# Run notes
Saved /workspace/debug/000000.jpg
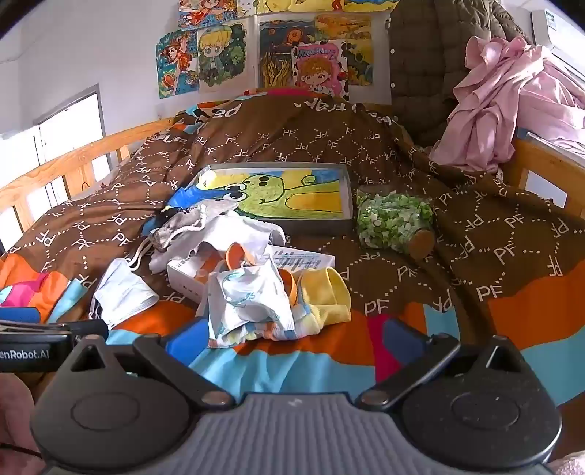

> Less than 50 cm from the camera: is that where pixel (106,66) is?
no
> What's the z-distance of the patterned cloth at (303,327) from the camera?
about 26.2 cm
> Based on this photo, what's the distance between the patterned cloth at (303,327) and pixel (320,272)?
about 7.0 cm
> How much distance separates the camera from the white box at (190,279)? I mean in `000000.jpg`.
about 31.9 cm
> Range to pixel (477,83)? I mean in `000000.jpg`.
about 45.6 cm
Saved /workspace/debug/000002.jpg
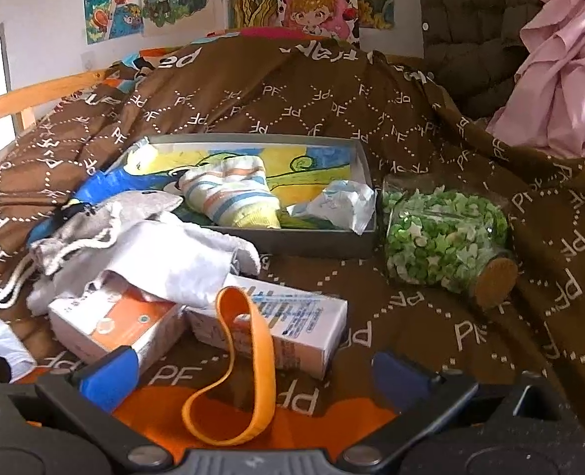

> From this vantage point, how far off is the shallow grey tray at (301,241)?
about 35.8 cm
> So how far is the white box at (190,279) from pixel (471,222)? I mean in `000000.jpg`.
about 41.9 cm
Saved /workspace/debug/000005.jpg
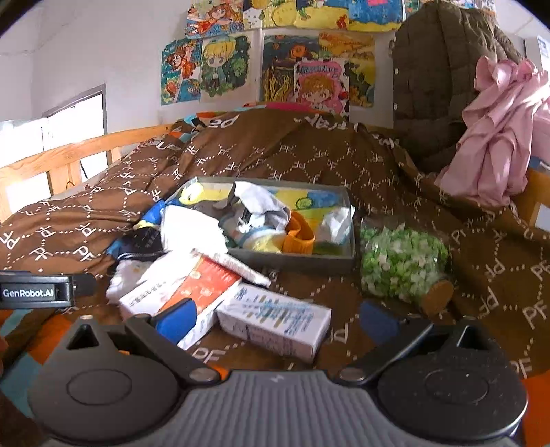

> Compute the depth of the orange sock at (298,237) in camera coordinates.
about 38.5 cm
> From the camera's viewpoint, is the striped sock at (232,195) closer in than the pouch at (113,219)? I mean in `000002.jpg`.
no
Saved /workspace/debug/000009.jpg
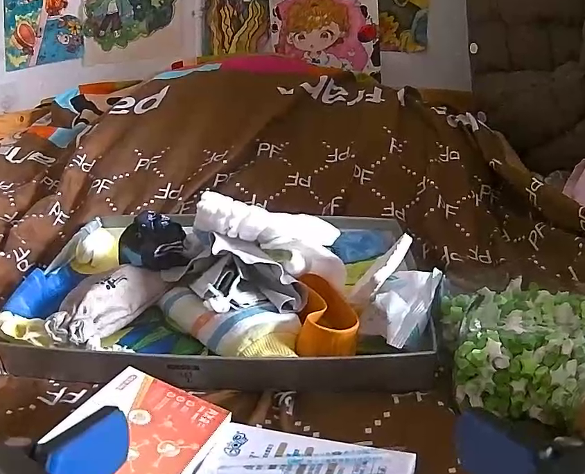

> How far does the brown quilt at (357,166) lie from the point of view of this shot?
about 67.1 cm
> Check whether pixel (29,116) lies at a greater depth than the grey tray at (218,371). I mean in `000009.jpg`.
yes
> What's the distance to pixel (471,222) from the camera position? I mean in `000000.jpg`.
about 36.3 cm
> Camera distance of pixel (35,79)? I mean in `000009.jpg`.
about 121.2 cm
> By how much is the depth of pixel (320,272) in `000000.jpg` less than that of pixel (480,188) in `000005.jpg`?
6.6 cm
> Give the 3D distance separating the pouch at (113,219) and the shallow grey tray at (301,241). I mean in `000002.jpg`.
about 17.7 cm
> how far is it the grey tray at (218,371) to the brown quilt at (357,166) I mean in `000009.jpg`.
about 39.1 cm
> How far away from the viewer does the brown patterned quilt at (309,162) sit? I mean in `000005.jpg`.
about 63.1 cm
